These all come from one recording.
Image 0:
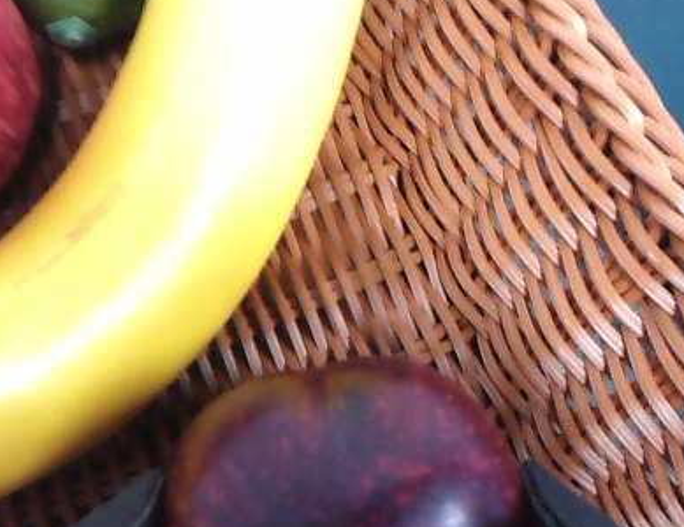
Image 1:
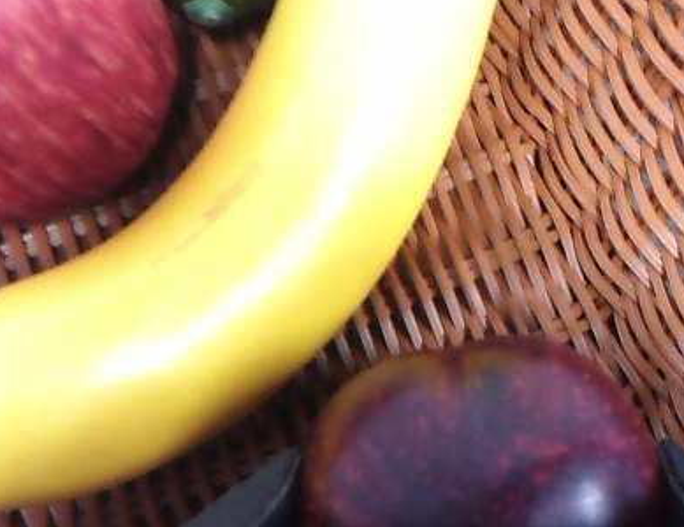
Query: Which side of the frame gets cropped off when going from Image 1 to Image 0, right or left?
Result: Left.
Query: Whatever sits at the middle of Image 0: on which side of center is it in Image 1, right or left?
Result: Right.
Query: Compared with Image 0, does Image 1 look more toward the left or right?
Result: Left.
